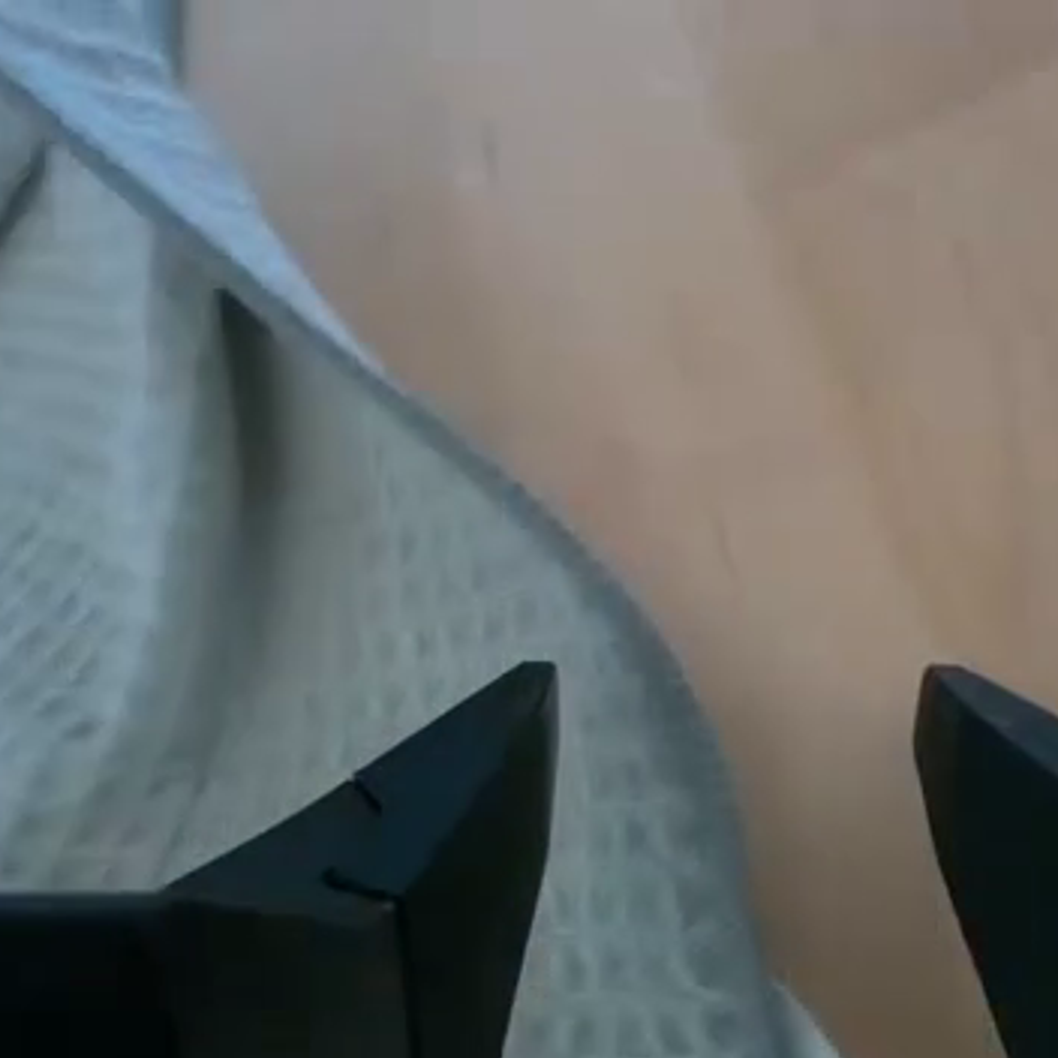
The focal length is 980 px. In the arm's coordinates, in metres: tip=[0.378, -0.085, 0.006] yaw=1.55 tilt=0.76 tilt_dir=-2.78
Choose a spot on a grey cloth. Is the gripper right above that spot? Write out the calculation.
Grey cloth: at (214, 569)
Going straight down, the gripper lands at: (770, 736)
Gap right in the image ≈ -0.084 m
Gap up in the image ≈ 0.028 m
Image right, in the arm's axes = (cos(yaw), sin(yaw)) = (cos(1.55), sin(1.55)) = (0.021, 1.000)
Image up, in the arm's axes = (-sin(yaw), cos(yaw)) = (-1.000, 0.021)
Move = gap right × image right + gap up × image up = -0.084 × (0.021, 1.000) + 0.028 × (-1.000, 0.021) = (-0.030, -0.083) m
Goal = tip + move = (0.378, -0.085) + (-0.030, -0.083) = (0.348, -0.168) m
Length of the move = √((-0.030)² + (-0.083)²) = 0.088 m
Lined up (within 0.02 m)? 0.088 ≥ 0.02, so no
